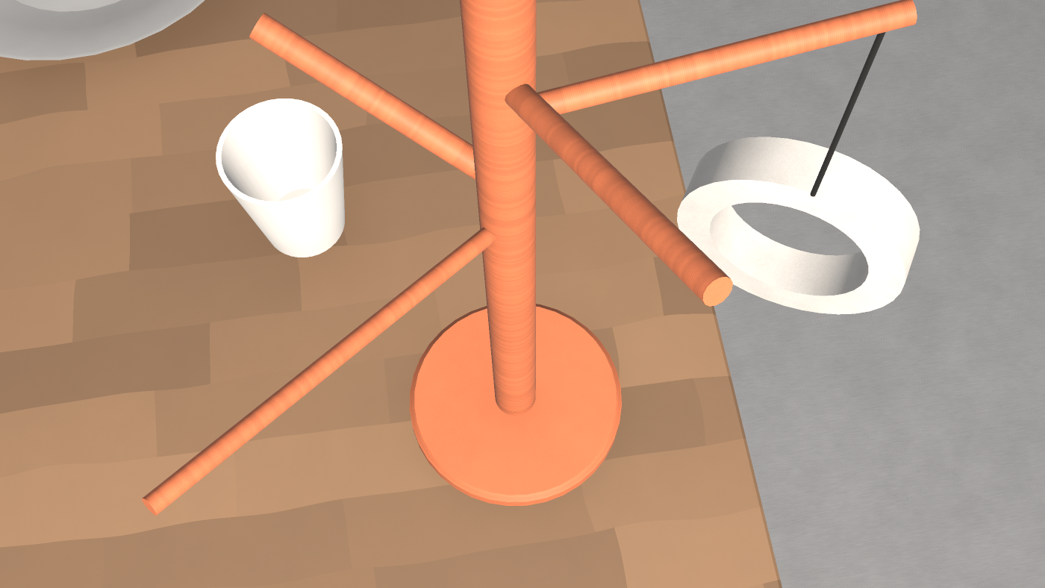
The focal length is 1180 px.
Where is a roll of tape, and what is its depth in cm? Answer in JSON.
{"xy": [834, 202], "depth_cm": 50.4}
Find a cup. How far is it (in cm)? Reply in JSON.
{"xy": [287, 169], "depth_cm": 70.1}
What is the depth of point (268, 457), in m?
0.652
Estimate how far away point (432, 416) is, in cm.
64.6
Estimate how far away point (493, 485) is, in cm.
63.0
